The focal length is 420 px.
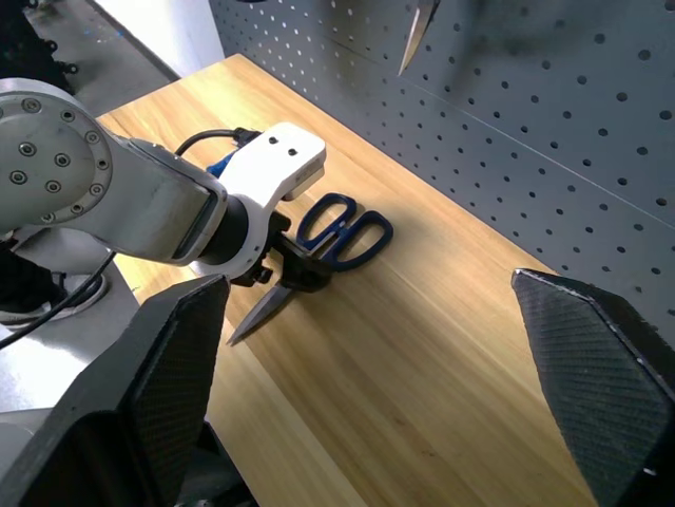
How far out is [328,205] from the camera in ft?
1.434

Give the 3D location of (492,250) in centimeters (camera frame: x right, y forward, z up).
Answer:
(14.6, 38.4, 0.1)

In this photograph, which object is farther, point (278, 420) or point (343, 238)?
point (343, 238)

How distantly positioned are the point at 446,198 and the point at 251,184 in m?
0.223

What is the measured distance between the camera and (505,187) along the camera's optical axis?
362 millimetres

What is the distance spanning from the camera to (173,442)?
0.230 ft

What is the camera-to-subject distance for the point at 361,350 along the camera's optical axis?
13.61 inches

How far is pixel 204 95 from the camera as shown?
23.12 inches

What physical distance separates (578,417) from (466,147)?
0.329 meters

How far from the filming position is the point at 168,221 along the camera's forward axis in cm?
23.4

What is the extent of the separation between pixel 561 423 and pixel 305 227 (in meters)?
0.350

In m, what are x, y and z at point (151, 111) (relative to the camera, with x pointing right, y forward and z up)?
(-0.255, 0.578, 0.197)

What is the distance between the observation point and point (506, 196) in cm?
36.8

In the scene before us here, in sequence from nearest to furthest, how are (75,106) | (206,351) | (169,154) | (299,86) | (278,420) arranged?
(206,351), (75,106), (169,154), (278,420), (299,86)

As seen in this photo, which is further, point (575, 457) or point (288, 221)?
point (288, 221)

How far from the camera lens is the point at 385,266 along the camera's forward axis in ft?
1.274

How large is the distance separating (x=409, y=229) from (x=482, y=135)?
0.109 m

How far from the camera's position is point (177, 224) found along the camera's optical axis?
23.9cm

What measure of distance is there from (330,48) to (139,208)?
0.321 meters

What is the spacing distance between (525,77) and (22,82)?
0.291 metres

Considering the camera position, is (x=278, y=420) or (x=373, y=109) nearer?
(x=278, y=420)

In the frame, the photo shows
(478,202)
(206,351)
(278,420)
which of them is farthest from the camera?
(478,202)

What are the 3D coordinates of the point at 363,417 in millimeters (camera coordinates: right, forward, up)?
(23, 315, -126)
